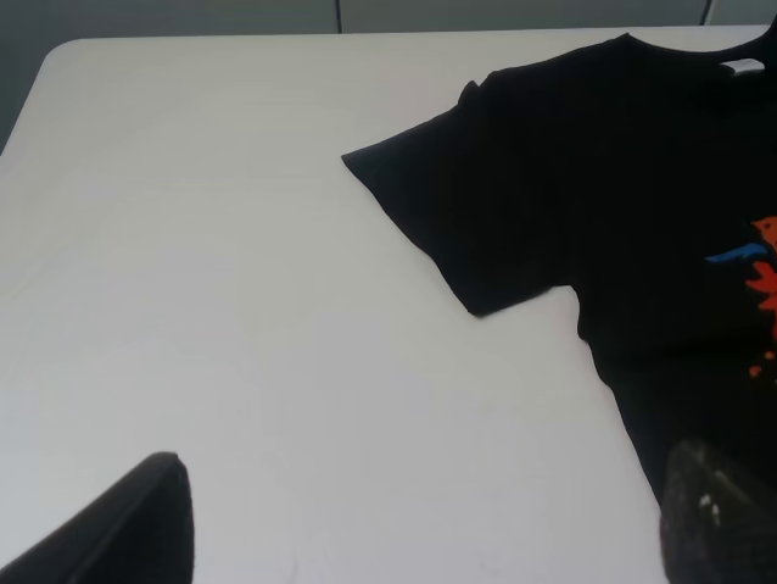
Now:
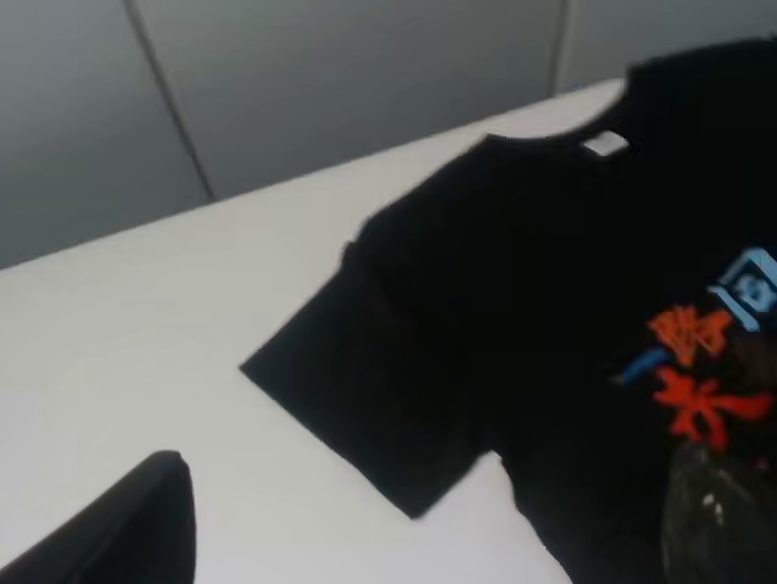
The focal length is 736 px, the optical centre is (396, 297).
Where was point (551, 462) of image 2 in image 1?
[625, 304]
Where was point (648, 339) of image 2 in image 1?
[750, 235]
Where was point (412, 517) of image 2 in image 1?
[473, 314]
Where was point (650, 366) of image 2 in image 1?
[747, 257]
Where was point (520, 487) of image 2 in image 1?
[587, 318]
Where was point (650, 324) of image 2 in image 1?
[756, 224]
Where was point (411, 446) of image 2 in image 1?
[488, 259]
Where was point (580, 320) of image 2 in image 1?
[686, 202]
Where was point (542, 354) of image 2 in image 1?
[640, 219]
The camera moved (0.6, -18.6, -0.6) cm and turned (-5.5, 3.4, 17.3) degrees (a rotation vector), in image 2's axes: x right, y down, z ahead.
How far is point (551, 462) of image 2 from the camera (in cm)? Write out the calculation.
Match in image 1: (625, 304)
Lens distortion: small
Without the rotation = (625, 304) rotated by (5.5, -3.4, -17.3) degrees = (561, 173)
Parallax in y = 173 - 462 = -289 px
Pixels from centre = 173 - 297 = -124 px
Depth = (focal length * move down - pixels from centre * move ahead) / parallax = (736 * (-18.6) - (-124) * (-0.6)) / (-289) = (-13689.6 - 74.4) / (-289) = -13764 / (-289) = 47.6 cm
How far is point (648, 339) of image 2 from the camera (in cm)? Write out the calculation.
Match in image 1: (750, 235)
Lens distortion: small
Without the rotation = (750, 235) rotated by (5.5, -3.4, -17.3) degrees = (660, 71)
Parallax in y = 71 - 339 = -268 px
Pixels from centre = 71 - 297 = -226 px
Depth = (focal length * move down - pixels from centre * move ahead) / parallax = (736 * (-18.6) - (-226) * (-0.6)) / (-268) = (-13689.6 - 135.6) / (-268) = -13825.2 / (-268) = 51.6 cm
